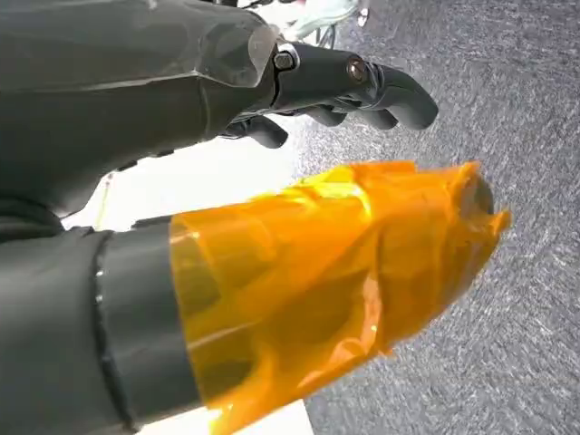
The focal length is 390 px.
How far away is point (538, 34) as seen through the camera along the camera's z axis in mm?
614

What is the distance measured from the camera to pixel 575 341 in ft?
1.683

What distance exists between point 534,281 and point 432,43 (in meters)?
0.599

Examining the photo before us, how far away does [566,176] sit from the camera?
54.8 centimetres

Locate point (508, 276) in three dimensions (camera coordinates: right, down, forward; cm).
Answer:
(37.9, 10.3, 63.2)

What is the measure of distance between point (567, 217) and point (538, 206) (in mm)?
54

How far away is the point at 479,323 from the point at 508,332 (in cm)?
6.5

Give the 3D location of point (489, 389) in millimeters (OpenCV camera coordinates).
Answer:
(352, 304, 644)

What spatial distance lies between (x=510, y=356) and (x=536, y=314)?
0.091 meters

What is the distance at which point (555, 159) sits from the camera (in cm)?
56.8

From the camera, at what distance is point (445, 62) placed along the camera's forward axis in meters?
0.837

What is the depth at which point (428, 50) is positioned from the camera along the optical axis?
0.895 m

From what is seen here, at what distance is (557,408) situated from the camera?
0.526 meters

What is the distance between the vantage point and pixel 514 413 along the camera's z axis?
59.2cm

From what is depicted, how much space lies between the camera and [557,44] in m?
0.579

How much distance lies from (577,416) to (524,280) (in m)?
0.206

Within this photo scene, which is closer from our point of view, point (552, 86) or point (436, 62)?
point (552, 86)

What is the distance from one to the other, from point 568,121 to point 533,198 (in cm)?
12.9

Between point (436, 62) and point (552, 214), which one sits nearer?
point (552, 214)

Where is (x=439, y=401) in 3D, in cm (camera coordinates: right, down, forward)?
(30.4, 37.6, 75.8)
